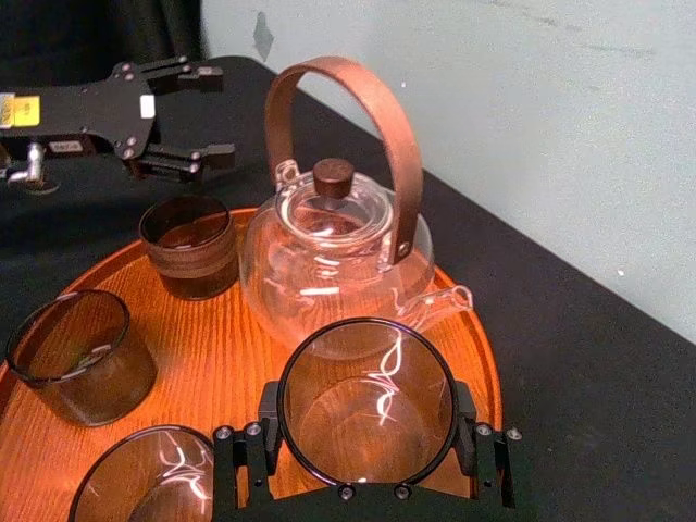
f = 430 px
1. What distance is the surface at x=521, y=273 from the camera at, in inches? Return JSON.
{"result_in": 14.9}
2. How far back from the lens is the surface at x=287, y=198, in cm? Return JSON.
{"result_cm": 29.2}
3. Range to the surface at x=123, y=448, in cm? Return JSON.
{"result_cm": 20.5}
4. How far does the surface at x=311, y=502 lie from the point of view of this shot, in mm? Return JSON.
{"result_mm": 121}
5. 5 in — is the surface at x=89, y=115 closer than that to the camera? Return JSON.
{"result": false}
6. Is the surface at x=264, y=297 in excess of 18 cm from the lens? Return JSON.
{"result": true}
